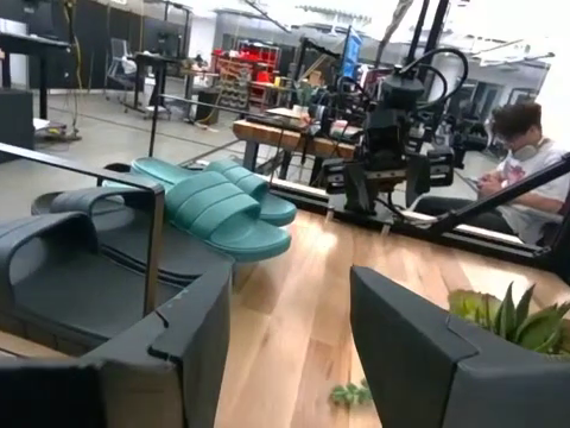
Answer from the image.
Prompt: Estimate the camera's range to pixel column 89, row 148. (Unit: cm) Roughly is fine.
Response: ~403 centimeters

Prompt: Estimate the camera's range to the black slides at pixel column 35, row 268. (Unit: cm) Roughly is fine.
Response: ~28 centimeters

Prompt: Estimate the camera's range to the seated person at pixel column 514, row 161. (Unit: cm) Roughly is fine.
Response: ~240 centimeters

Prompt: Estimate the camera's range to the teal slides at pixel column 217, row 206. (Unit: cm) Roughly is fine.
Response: ~43 centimeters

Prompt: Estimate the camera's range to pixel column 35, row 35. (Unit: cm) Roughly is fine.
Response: ~364 centimeters

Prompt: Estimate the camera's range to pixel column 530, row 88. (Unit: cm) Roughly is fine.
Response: ~421 centimeters

